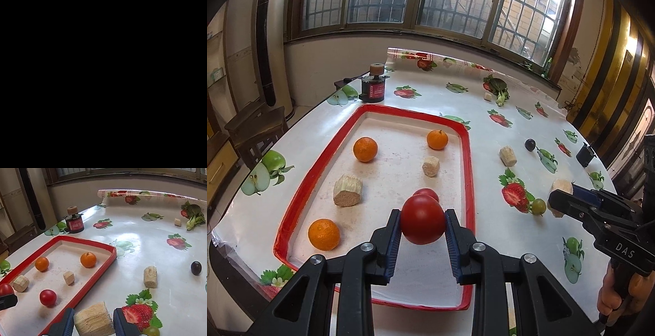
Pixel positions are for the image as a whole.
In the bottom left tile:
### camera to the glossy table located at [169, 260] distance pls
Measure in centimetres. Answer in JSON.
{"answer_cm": 30.5}

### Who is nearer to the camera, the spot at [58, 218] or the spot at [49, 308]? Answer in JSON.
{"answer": "spot at [49, 308]"}

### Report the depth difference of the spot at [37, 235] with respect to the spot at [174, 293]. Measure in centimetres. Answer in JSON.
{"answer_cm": 105.9}

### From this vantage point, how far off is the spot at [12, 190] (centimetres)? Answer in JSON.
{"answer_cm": 169.4}

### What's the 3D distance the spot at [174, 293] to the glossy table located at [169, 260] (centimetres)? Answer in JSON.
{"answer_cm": 9.7}

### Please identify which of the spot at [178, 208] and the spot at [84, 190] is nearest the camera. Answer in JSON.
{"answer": "spot at [178, 208]"}

